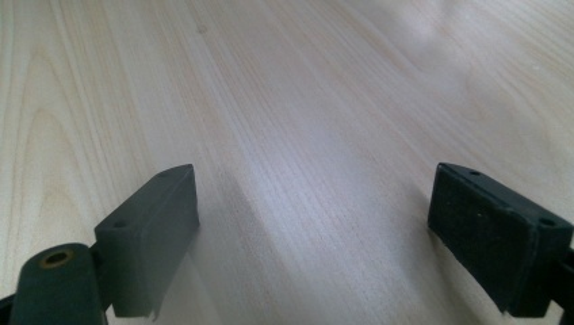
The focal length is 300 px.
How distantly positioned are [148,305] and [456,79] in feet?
0.478

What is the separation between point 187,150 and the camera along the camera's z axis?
0.118 meters

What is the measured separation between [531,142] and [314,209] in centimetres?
9.1

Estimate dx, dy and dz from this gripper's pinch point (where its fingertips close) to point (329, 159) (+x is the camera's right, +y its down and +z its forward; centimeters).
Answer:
(0.8, -0.8, 0.3)

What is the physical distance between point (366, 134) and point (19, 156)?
0.140m

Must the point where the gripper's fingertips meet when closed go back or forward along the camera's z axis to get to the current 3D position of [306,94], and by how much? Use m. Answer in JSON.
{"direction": "forward", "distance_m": 0.018}

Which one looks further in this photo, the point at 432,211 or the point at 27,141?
the point at 27,141

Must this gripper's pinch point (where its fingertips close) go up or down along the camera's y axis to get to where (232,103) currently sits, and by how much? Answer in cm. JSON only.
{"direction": "up", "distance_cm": 3.2}

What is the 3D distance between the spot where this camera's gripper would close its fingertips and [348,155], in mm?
18

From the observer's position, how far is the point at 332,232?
0.332 ft

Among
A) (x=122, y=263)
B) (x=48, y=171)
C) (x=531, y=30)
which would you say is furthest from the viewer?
(x=531, y=30)

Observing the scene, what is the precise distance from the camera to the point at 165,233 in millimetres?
71

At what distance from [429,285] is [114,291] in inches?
3.48

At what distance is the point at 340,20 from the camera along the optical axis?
0.506 ft

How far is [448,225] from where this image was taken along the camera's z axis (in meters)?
0.081

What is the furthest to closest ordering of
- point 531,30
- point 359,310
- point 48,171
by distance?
1. point 531,30
2. point 48,171
3. point 359,310

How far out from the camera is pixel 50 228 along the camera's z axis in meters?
0.103

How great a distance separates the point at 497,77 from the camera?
13.3cm

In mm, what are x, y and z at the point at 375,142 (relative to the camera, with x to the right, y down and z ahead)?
(36, -8, 118)

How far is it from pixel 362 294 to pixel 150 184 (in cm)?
7.1

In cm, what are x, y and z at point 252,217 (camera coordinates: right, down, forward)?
(-1.2, 2.0, 10.4)

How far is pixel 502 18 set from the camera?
5.99 inches

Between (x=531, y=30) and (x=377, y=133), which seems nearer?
(x=377, y=133)

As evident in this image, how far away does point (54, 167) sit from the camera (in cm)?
11.5

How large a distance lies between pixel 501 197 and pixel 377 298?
0.155 ft

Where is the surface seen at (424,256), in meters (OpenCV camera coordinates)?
(0.046, 0.031, 0.097)

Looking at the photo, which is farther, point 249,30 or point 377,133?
point 249,30
